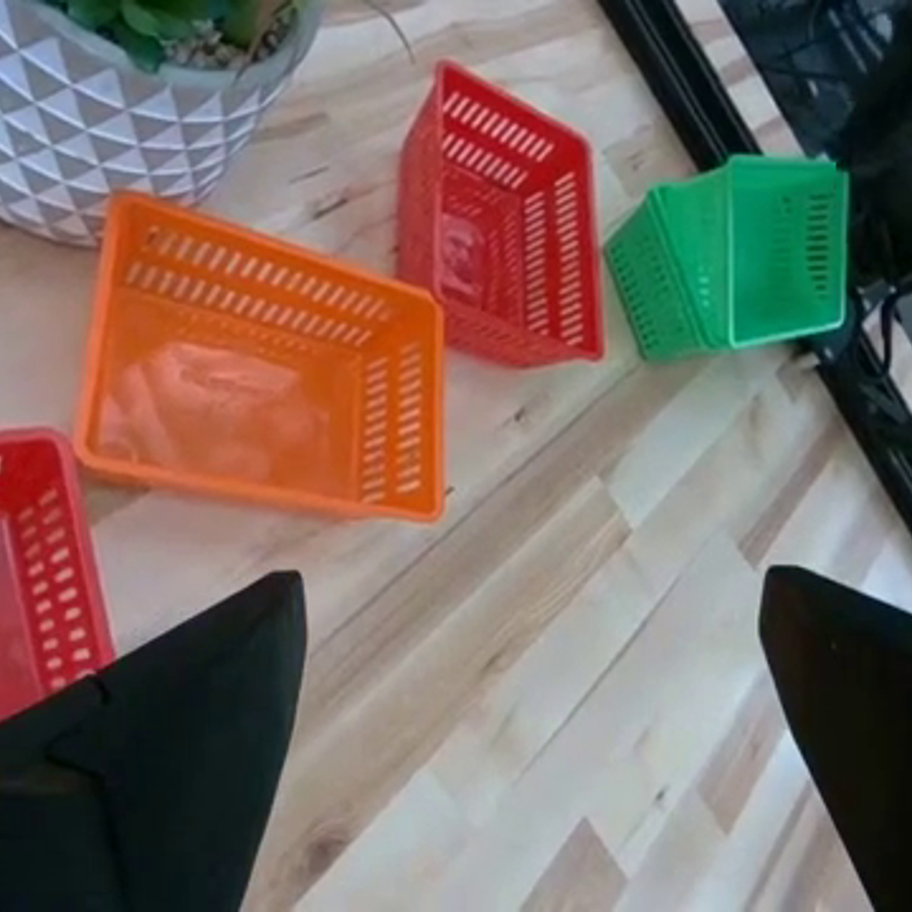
Query: Fingertips to the orange basket at column 262, row 393, what's the distance?
Result: About 12.1 in.
